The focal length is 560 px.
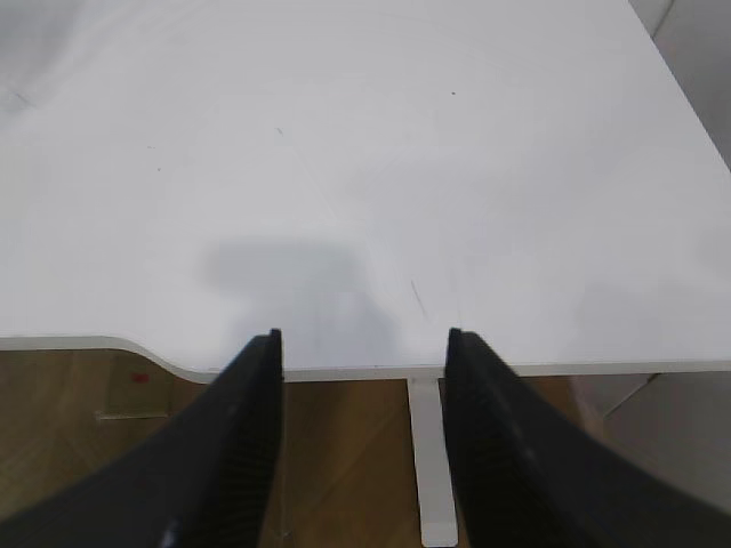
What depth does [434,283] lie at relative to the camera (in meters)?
0.367

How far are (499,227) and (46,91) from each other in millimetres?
362

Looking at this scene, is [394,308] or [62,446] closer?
[394,308]

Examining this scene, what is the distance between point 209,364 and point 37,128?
23.7cm

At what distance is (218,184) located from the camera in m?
0.400

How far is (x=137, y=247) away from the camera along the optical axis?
0.364 metres

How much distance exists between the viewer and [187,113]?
439 mm

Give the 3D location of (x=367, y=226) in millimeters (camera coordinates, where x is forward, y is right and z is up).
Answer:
(389, 0, 18)

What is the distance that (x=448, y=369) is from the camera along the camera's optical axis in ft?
0.382

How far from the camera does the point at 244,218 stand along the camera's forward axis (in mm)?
384

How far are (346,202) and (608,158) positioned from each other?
0.714 ft

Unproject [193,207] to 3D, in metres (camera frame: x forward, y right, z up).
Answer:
(0.387, -0.120, 0.031)

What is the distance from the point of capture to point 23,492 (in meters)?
1.034

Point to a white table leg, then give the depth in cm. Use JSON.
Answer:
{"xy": [432, 468], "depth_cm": 106.7}

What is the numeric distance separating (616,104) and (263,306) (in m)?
0.358

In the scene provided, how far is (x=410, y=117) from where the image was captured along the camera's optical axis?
1.507 feet

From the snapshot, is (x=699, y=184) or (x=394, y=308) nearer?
(x=394, y=308)

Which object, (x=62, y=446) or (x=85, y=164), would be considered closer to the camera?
(x=85, y=164)
